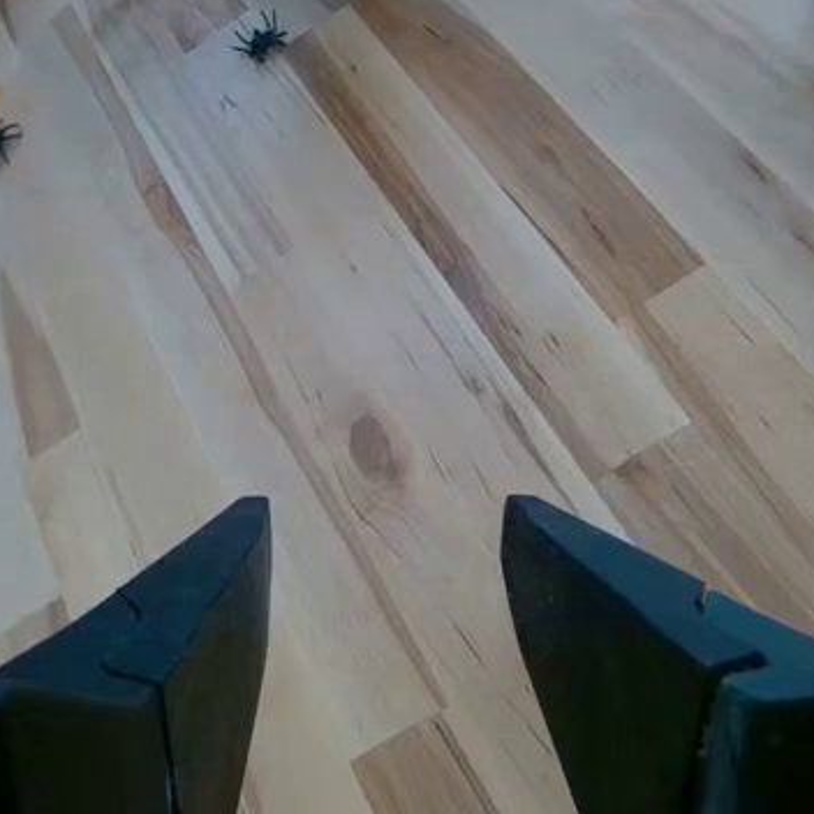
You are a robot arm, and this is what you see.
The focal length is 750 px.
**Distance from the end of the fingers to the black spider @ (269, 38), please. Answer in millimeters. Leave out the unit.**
373

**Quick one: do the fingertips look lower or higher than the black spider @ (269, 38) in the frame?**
lower

